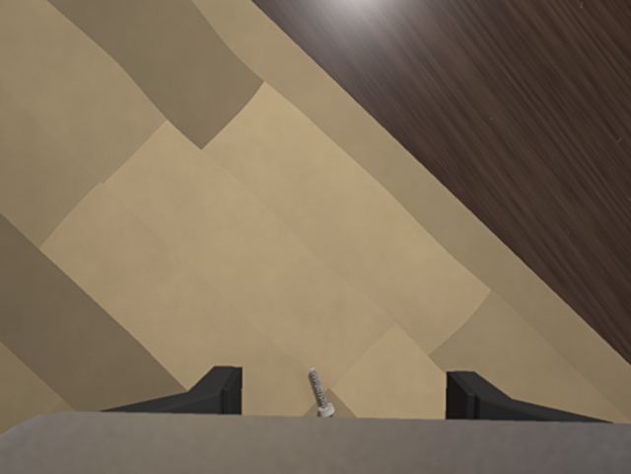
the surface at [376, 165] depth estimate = 10 in
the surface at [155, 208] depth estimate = 10 in
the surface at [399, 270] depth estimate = 10 in
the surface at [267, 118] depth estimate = 10 in
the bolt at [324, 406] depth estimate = 10 in
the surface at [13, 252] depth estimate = 10 in
